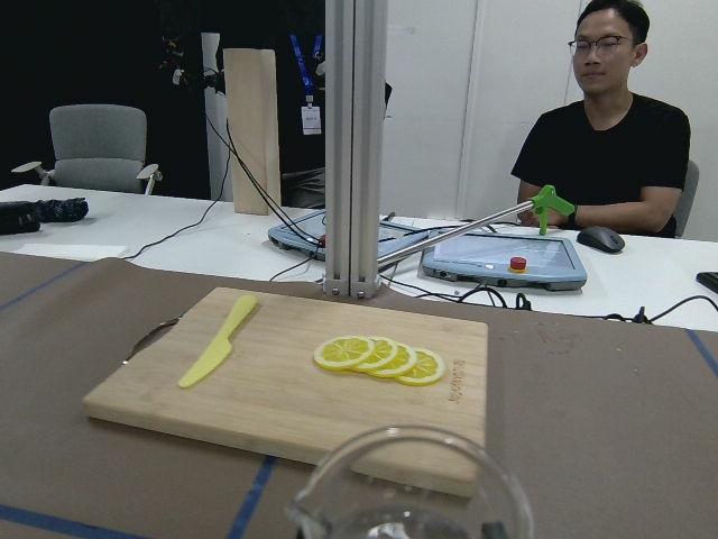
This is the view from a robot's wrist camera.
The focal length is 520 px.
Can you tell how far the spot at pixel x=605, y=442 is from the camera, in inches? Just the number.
16.8
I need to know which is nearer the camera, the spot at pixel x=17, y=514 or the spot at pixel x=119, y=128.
spot at pixel x=17, y=514
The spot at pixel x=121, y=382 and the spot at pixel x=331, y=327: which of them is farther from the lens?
spot at pixel x=331, y=327
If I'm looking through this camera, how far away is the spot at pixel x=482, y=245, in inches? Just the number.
42.1
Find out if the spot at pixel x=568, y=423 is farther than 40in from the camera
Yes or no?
No
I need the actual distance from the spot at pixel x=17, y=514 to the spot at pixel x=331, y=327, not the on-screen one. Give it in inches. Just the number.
12.1
